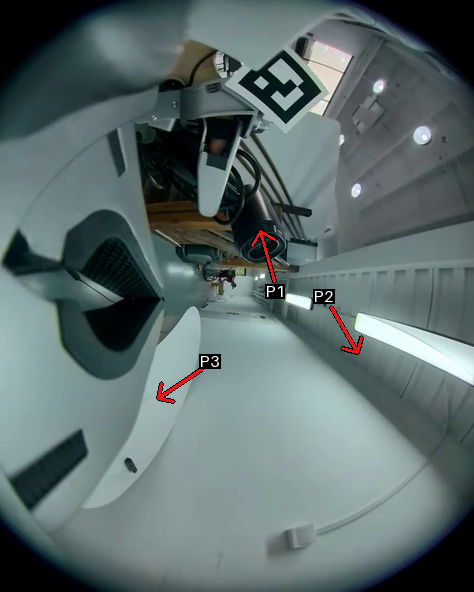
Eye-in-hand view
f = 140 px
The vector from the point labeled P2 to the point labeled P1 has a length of 2.18 m.
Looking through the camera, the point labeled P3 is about 0.51 m away.
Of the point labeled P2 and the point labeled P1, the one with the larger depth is the point labeled P2.
